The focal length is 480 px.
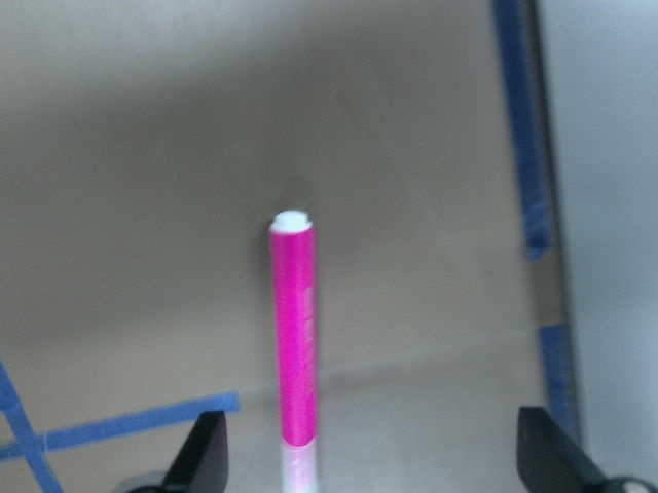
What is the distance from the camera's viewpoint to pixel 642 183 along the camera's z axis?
0.17 meters

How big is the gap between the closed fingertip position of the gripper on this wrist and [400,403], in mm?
56

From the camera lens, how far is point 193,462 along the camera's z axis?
116mm

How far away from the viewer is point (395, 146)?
18.2cm

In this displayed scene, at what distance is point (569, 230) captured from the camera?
18.0 centimetres

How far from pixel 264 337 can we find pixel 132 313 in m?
0.06

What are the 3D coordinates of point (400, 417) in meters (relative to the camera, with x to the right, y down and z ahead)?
(0.031, 0.076, 0.214)

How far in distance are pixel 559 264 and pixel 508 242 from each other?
22 mm

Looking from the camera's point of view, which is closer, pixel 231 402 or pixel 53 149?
pixel 53 149

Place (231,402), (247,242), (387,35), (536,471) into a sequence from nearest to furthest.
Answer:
1. (536,471)
2. (387,35)
3. (247,242)
4. (231,402)

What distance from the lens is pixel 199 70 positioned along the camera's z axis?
0.18 metres

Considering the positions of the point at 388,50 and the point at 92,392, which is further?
the point at 92,392

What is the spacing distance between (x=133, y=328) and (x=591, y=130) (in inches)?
7.75

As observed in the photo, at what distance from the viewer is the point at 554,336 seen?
201 millimetres

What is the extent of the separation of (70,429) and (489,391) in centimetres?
19.1

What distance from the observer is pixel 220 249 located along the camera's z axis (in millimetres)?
195

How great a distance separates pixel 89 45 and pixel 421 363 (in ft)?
0.59

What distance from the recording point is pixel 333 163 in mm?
184

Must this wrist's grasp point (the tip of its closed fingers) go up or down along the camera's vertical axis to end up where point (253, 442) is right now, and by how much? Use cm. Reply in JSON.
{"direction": "down", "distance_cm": 3.2}

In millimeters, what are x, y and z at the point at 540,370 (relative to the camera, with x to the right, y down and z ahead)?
(90, 53, 206)

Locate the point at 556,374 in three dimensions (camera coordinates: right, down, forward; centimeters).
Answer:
(9.7, 5.4, 20.6)

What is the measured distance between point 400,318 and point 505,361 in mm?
49

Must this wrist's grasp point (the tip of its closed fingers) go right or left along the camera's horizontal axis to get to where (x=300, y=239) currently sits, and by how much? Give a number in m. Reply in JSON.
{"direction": "left", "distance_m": 0.025}

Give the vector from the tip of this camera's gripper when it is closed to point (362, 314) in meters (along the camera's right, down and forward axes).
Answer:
(0.000, -0.029, 0.041)

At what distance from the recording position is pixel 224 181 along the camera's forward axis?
187 mm

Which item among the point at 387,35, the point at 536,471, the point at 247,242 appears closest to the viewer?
the point at 536,471

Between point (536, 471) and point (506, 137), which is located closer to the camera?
point (536, 471)
